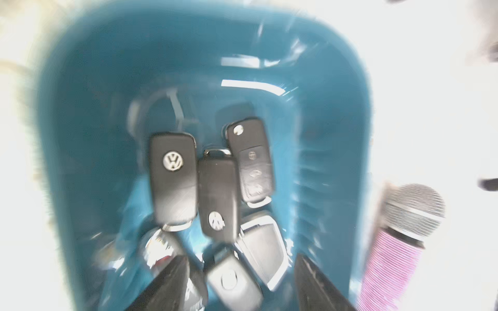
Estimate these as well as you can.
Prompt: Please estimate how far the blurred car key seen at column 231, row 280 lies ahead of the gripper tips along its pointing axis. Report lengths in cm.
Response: Roughly 2.5 cm ahead of the tips.

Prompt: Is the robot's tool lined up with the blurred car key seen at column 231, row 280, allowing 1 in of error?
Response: no

